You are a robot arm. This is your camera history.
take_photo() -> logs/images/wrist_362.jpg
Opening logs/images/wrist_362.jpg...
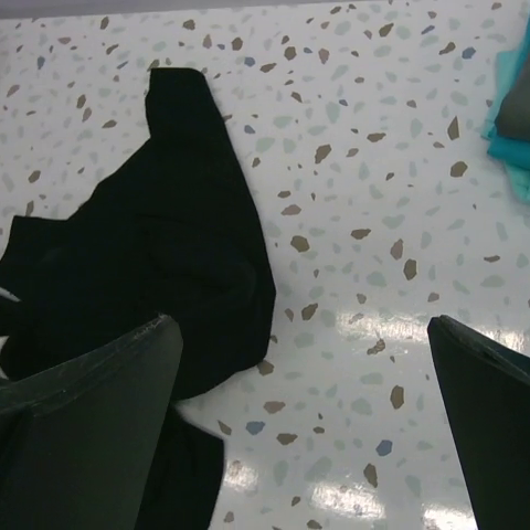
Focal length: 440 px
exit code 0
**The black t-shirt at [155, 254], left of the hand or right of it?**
Left, judging by the image.

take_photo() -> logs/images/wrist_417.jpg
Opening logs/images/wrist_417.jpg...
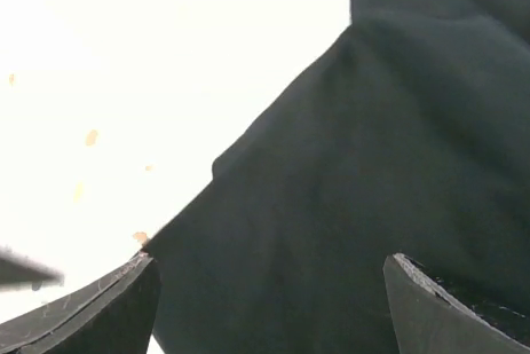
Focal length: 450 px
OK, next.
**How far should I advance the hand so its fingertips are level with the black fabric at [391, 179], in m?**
I'd say 0.048 m.

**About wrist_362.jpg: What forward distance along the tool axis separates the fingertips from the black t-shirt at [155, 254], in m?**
Estimated 0.235 m.

